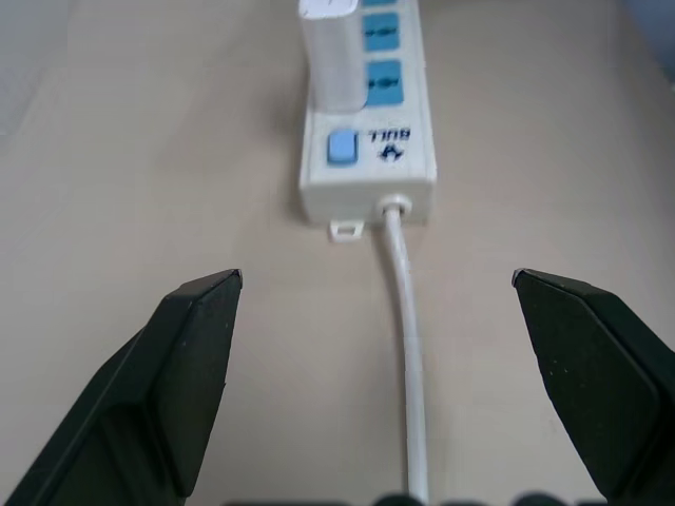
The z-distance from the camera to point 619,488 is 2.6 inches.
Point 208,312 lies at roughly 3.1 inches from the camera.
From the viewpoint of this photo, point 277,241 is 7.8 inches away.
